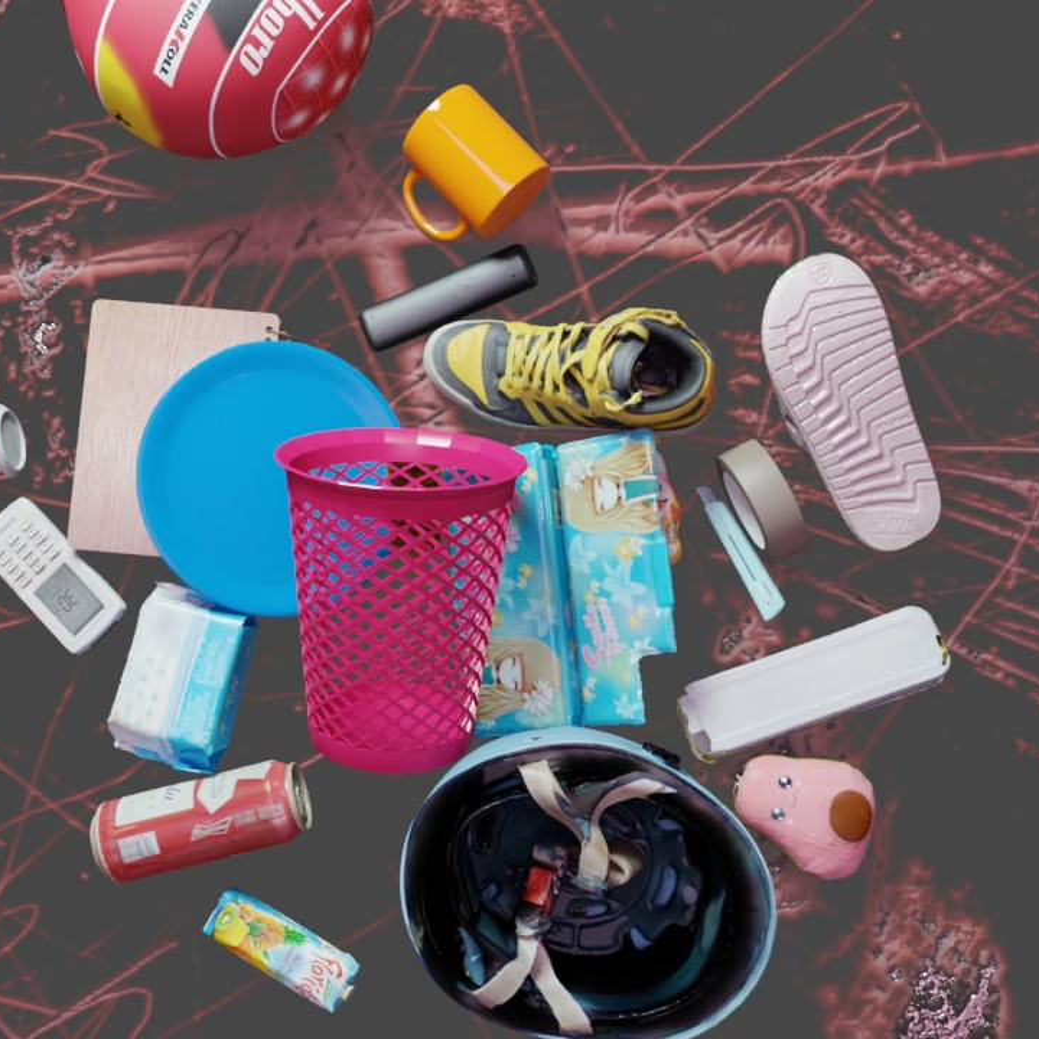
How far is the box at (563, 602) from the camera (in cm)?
103.1
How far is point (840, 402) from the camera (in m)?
1.007
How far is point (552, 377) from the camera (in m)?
0.991
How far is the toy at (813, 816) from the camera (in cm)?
102.1
